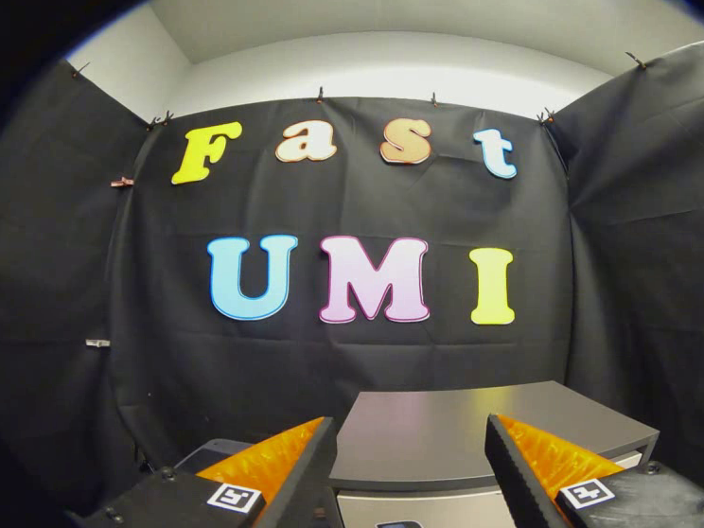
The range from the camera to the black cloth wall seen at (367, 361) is 93.0cm.
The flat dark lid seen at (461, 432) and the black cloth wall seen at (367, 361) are 62.7cm apart.
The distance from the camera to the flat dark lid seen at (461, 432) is 31.8cm.
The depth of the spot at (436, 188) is 108.2cm.
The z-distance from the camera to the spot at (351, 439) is 32.7cm.
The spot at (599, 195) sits 80.9cm from the camera.
